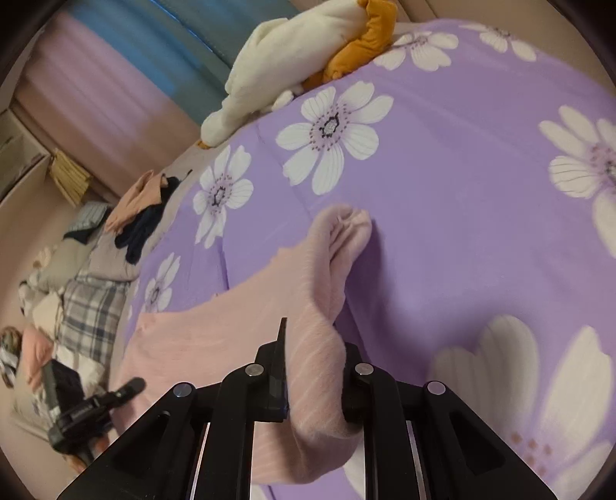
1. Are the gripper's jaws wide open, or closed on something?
The jaws are closed on a piece of fabric.
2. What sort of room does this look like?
A bedroom.
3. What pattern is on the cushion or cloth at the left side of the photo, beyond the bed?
A plaid check pattern.
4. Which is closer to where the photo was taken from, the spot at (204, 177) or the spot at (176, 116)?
the spot at (204, 177)
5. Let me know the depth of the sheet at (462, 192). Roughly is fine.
7 inches
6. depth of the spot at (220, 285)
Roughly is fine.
14 inches
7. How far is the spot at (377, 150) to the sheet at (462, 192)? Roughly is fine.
5 inches
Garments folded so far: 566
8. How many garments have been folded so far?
566 garments
